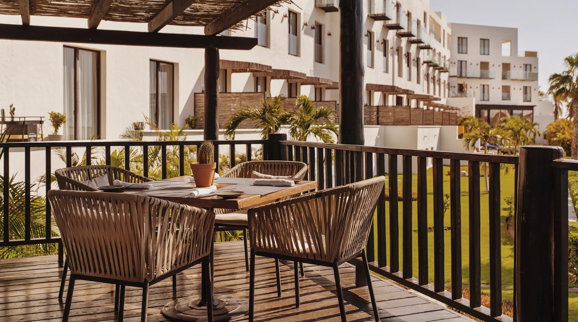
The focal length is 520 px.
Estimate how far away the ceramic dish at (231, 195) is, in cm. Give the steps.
Edge pixels: (216, 194), (244, 192)
Physical size ≈ 15.3 cm
Size in the image = √((244 − 216)² + (194 − 192)²) = 28 px
Depth = focal length × physical size ÷ size in the image = 520 × 15.3 ÷ 28 = 284.1 cm
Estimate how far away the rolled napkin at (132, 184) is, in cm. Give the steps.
Edge pixels: (112, 182), (152, 187)
Physical size ≈ 24.3 cm
Size in the image = √((152 − 112)² + (187 − 182)²) = 40 px
Depth = focal length × physical size ÷ size in the image = 520 × 24.3 ÷ 40 = 315.9 cm
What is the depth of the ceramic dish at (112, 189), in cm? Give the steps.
Edge pixels: (96, 188), (124, 188)
Physical size ≈ 16.6 cm
Size in the image = 124 − 96 = 28 px
Depth = focal length × physical size ÷ size in the image = 520 × 16.6 ÷ 28 = 308.3 cm
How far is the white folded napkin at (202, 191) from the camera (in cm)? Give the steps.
Edge pixels: (187, 194), (216, 188)
Physical size ≈ 16.5 cm
Size in the image = √((216 − 187)² + (194 − 188)²) = 30 px
Depth = focal length × physical size ÷ size in the image = 520 × 16.5 ÷ 30 = 286.0 cm
